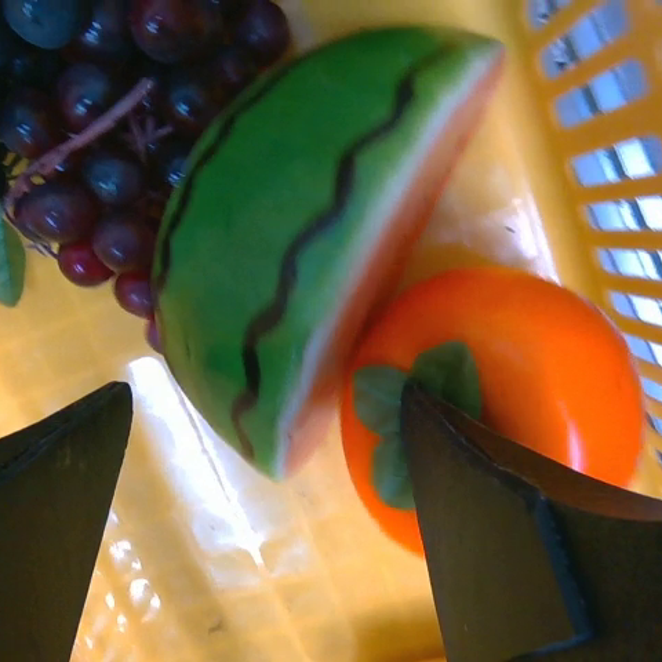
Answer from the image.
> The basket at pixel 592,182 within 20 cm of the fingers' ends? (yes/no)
yes
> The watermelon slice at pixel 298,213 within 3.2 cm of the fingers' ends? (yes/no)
no
